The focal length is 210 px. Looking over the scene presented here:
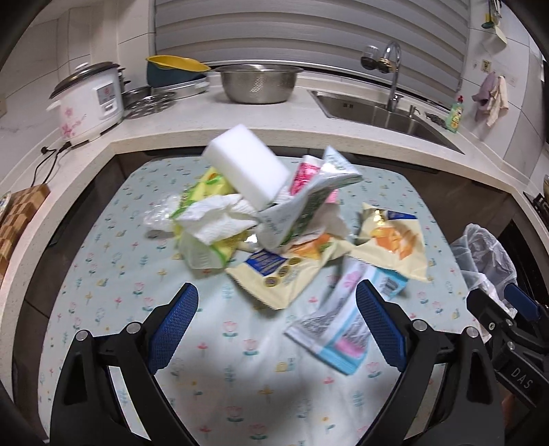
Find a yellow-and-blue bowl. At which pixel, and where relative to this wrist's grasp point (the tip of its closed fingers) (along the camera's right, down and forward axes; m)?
(175, 69), offset (-0.349, -0.574, 0.403)

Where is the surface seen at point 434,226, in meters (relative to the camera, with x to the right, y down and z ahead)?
(0.312, 0.007, 0.330)

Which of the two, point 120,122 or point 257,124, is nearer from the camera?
point 257,124

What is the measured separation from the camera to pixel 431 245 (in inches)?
11.61

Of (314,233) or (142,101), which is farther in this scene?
(142,101)

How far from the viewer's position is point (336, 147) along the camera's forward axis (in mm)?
438

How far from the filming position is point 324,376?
170 millimetres

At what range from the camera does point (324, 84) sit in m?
0.79

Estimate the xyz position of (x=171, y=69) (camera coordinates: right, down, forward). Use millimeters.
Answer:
(-364, -540, 529)

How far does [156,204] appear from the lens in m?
0.34

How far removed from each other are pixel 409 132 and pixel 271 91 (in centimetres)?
70.9

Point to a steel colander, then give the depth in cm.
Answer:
[257,84], 49.5 cm

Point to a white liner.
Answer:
[484, 257]

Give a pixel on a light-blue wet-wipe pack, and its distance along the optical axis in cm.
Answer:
(340, 329), 17.1 cm

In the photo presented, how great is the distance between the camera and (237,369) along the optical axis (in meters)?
0.17

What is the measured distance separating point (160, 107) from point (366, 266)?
72.6 cm

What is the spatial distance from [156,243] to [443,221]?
907 millimetres

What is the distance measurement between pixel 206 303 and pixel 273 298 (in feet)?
0.28

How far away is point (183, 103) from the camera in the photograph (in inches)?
23.05

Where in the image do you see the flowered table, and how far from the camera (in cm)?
(113, 302), 20.7 cm

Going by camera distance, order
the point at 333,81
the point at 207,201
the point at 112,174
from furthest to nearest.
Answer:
the point at 333,81
the point at 112,174
the point at 207,201

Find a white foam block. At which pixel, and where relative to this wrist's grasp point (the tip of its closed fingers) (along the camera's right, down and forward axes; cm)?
(249, 165), offset (-3.0, -10.2, 11.0)

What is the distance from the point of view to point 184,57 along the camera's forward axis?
672 millimetres
